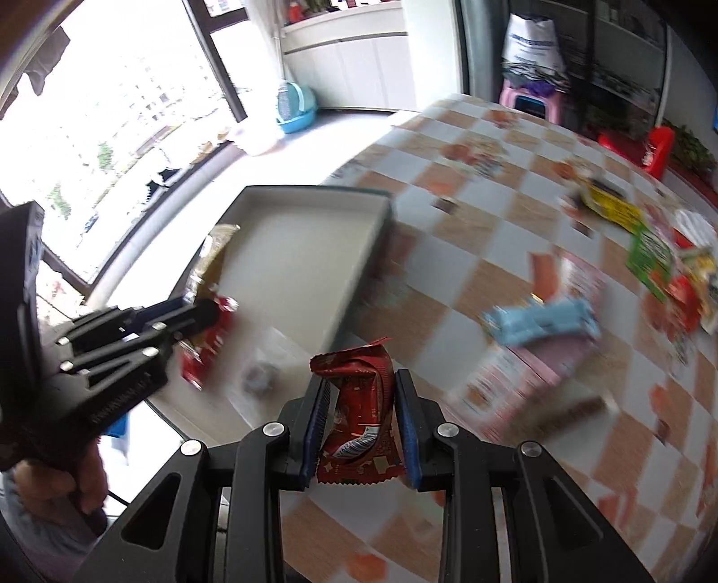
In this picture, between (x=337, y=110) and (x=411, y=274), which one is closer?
(x=411, y=274)

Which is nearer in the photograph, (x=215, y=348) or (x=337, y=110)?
(x=215, y=348)

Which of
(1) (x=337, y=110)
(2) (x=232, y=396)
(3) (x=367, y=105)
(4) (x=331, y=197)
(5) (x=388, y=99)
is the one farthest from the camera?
(1) (x=337, y=110)

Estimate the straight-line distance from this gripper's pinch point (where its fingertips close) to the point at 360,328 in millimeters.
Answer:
109

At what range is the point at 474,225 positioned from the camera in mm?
269

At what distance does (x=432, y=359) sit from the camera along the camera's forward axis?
211 millimetres

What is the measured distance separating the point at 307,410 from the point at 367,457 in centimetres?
3.2

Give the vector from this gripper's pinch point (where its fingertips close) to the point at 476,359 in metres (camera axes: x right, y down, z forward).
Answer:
(0.090, 0.006, 0.074)

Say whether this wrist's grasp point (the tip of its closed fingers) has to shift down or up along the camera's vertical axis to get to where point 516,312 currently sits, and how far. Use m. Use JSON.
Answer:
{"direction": "up", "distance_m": 0.032}

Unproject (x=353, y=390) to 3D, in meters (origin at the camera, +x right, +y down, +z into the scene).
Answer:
(-0.003, 0.033, 0.105)

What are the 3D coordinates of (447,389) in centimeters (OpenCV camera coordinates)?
(6.5, 6.3, 19.7)

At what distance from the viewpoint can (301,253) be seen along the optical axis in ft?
0.931

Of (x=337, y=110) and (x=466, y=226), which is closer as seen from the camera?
(x=466, y=226)

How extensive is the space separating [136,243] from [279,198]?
180.8 cm

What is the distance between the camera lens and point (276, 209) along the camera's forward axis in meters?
0.327

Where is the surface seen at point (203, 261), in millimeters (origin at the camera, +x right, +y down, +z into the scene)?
(-110, -31, 167)

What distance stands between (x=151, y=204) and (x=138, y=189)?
0.530 ft

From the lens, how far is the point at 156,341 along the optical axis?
4.29 inches

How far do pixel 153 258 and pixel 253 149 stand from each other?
1.008 m

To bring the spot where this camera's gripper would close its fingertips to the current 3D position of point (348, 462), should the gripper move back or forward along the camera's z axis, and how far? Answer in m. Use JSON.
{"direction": "back", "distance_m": 0.036}

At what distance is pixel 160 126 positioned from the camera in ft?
4.124

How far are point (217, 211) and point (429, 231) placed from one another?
1539 millimetres

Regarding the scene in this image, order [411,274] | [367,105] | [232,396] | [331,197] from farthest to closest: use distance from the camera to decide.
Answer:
[367,105], [331,197], [411,274], [232,396]

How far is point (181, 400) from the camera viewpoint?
223mm

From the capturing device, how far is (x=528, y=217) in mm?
262

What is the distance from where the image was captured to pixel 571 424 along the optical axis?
0.157 meters

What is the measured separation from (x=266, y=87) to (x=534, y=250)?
91.50 inches
